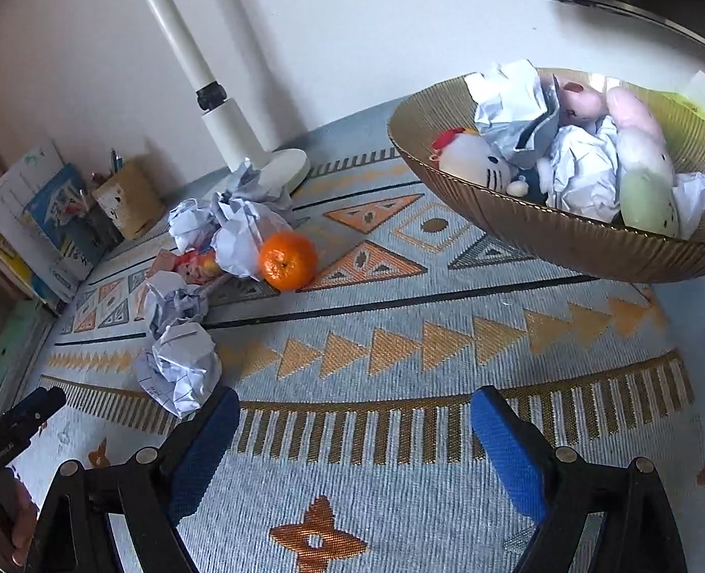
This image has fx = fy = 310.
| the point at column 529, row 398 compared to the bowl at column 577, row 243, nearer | bowl at column 577, row 243 |
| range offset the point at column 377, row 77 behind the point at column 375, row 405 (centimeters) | 18.6 |
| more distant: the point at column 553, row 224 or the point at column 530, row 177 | point at column 530, row 177 |
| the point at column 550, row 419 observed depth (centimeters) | 10.4 |
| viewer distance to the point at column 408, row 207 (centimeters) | 23.3 |
